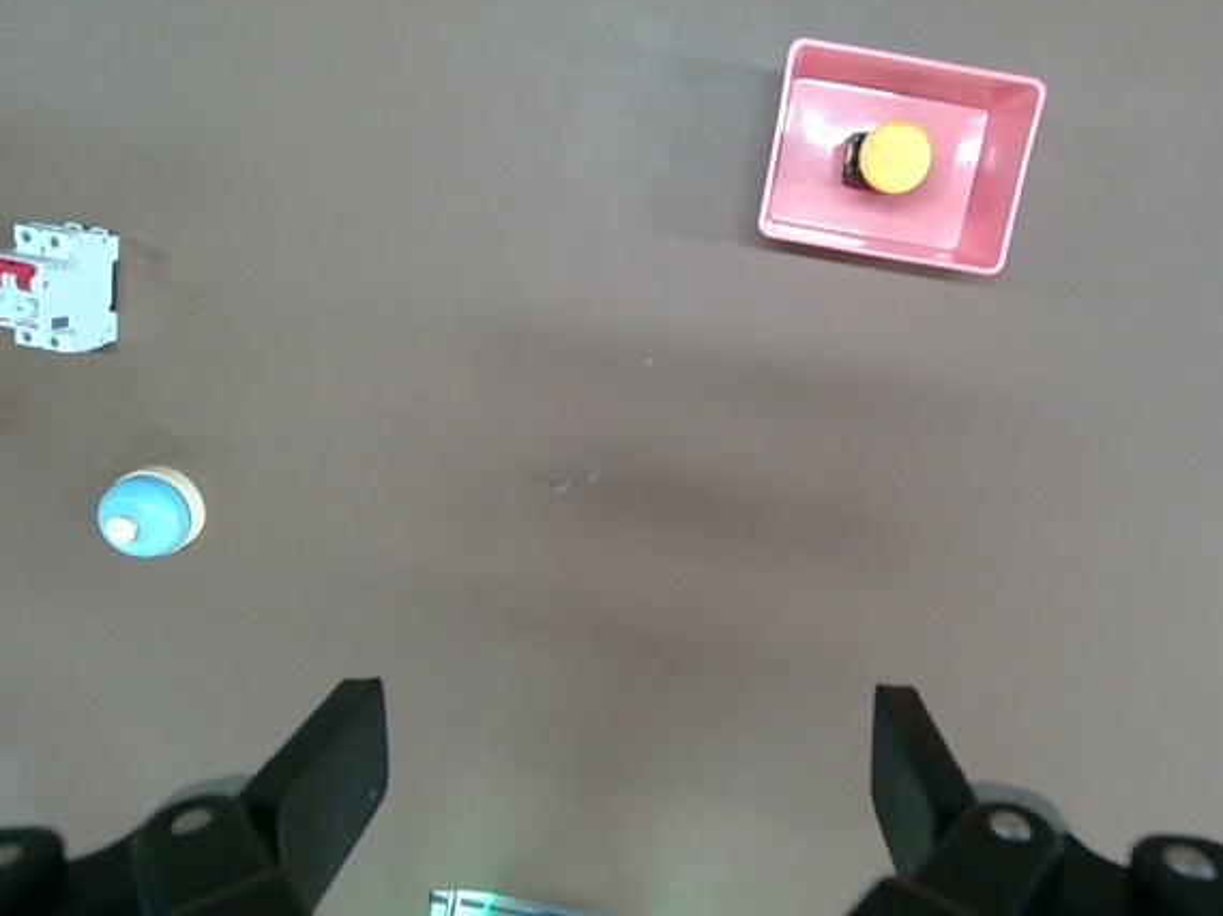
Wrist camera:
Q: I'd like to know the width of the yellow button. Answer in centimeters.
A: 3.9 centimetres
Q: how far is it the yellow button located at <893, 155> to the pink box located at <979, 112>
Answer in centimeters.
A: 11.5 centimetres
Q: Which is closer: the yellow button, the pink box?
A: the yellow button
